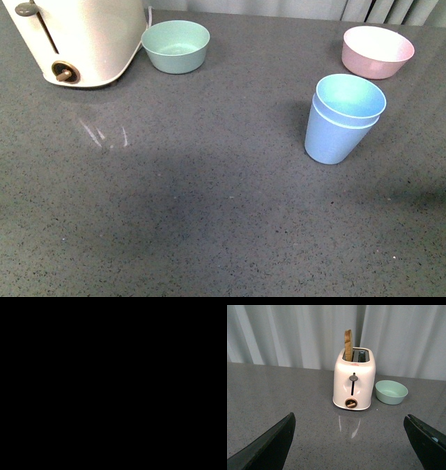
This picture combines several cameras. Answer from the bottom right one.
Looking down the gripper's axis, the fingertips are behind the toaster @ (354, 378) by 25 centimeters.
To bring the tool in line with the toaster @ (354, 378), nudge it right.
